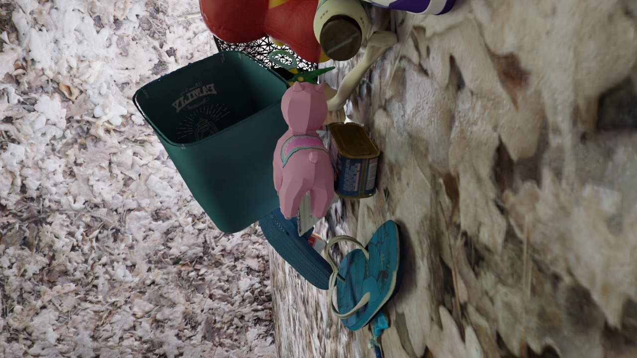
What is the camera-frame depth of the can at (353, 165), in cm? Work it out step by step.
Edge pixels: (352, 122), (352, 198)
Physical size parallel to the image plane: about 9.7 cm
Size in the image = 198 - 122 = 76 px
Focal length: about 460 px
Distance = focal length * physical size / size in the image = 460 * 9.7 / 76 = 58.7 cm
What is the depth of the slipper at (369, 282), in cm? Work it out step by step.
Edge pixels: (390, 220), (349, 330)
Physical size parallel to the image plane: about 15.3 cm
Size in the image = sqrt((390 - 349)^2 + (330 - 220)^2) = 117 px
Distance = focal length * physical size / size in the image = 460 * 15.3 / 117 = 60.2 cm
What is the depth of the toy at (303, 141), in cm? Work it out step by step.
Edge pixels: (310, 83), (315, 217)
Physical size parallel to the image plane: about 16.6 cm
Size in the image = sqrt((315 - 310)^2 + (217 - 83)^2) = 134 px
Distance = focal length * physical size / size in the image = 460 * 16.6 / 134 = 57.0 cm
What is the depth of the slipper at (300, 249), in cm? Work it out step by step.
Edge pixels: (259, 220), (328, 289)
Physical size parallel to the image plane: about 18.4 cm
Size in the image = sqrt((328 - 259)^2 + (289 - 220)^2) = 98 px
Distance = focal length * physical size / size in the image = 460 * 18.4 / 98 = 86.4 cm
